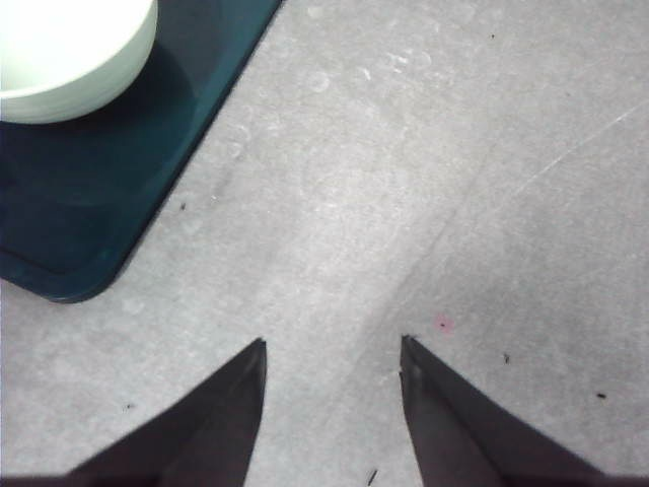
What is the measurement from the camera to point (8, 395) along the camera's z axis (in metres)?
0.219

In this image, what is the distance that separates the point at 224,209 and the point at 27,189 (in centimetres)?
10.5

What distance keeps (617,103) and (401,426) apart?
0.256 meters

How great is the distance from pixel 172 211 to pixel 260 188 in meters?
0.050

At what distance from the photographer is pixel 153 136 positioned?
26.6cm

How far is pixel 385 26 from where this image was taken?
12.36 inches

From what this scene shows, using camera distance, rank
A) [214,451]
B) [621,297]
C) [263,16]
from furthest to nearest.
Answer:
[263,16], [621,297], [214,451]

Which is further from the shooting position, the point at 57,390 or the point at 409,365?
the point at 57,390

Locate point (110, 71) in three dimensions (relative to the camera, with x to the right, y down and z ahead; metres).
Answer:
(-0.106, -0.081, 0.219)

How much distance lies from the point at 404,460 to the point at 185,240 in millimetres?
160

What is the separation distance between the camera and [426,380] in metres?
0.099

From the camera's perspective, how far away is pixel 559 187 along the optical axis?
0.934ft

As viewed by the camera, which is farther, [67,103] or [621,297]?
[621,297]

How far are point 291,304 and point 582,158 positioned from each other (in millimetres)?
206

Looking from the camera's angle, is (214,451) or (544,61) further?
(544,61)

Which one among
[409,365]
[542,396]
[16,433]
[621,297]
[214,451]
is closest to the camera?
[214,451]

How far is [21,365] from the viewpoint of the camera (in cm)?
22.4

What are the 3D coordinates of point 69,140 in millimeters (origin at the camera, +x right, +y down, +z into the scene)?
(-150, -58, 261)

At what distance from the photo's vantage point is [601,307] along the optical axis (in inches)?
10.27

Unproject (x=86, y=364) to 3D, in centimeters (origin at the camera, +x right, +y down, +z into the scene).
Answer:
(-12.1, 6.0, 22.7)

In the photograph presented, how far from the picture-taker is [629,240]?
27.7 centimetres

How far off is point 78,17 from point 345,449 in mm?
292

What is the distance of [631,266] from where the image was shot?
0.890 ft
